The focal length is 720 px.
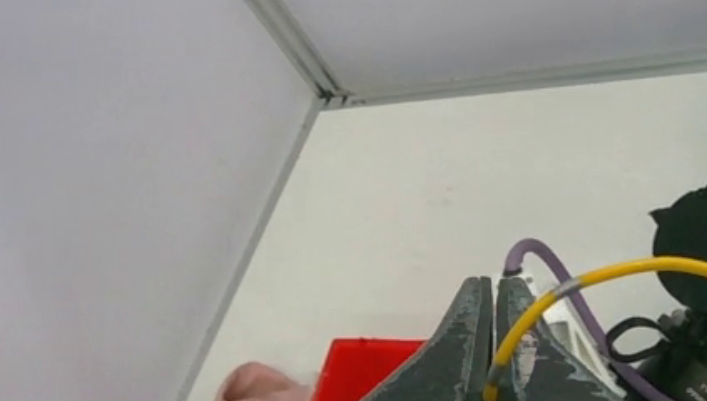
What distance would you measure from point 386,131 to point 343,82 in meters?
0.17

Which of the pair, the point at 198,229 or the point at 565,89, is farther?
the point at 198,229

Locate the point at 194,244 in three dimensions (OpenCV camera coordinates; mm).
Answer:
(-182, 53, 915)

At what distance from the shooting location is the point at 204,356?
89.4cm

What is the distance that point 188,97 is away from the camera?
915mm

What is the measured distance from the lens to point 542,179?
778 millimetres

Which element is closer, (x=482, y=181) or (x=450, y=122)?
(x=482, y=181)

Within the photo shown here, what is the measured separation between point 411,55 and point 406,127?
0.409 feet

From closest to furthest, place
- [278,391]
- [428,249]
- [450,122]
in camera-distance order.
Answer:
1. [278,391]
2. [428,249]
3. [450,122]

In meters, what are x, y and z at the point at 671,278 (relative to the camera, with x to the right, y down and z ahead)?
(0.132, 0.033, 0.284)

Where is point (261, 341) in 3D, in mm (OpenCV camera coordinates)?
(-98, 158, 846)

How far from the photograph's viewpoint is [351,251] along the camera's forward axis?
0.86 m

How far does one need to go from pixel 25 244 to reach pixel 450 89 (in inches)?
20.84

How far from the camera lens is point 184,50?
0.92 m

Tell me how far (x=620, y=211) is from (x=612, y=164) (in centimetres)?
6.4

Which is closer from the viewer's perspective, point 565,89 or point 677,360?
point 677,360

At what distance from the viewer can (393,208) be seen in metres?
0.87

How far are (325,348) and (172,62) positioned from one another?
379 mm

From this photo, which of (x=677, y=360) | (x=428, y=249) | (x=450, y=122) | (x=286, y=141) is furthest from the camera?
(x=286, y=141)

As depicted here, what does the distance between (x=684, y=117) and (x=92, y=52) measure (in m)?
0.63

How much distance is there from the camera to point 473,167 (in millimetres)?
842

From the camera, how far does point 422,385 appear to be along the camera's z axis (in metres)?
0.09

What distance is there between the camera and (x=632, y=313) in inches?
24.72
